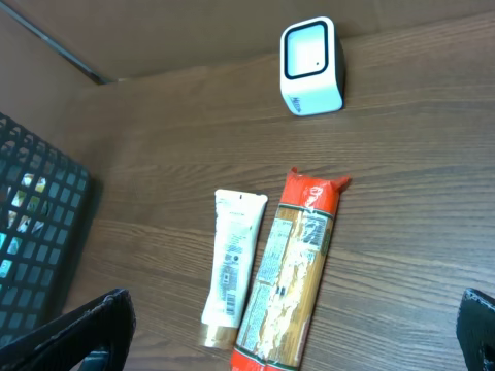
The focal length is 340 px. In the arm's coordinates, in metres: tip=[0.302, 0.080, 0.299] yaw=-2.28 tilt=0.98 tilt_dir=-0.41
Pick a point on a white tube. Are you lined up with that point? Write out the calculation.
White tube: at (240, 206)
Going straight down, the gripper lands at: (413, 345)
Error right in the picture ≈ -0.202 m
Error up in the picture ≈ 0.175 m
Picture right, in the arm's axes = (cos(yaw), sin(yaw)) = (cos(-2.28), sin(-2.28)) = (-0.651, -0.759)
Picture up, in the arm's axes = (-sin(yaw), cos(yaw)) = (0.759, -0.651)
Move = error right · picture right + error up · picture up = -0.202 · (-0.651, -0.759) + 0.175 · (0.759, -0.651) = (0.264, 0.039) m
New position = tip + move = (0.302, 0.080) + (0.264, 0.039) = (0.566, 0.119) m
Distance to move = √(0.264² + 0.039²) = 0.267 m
Lined up (within 0.02 m)? 0.267 ≥ 0.02, so no
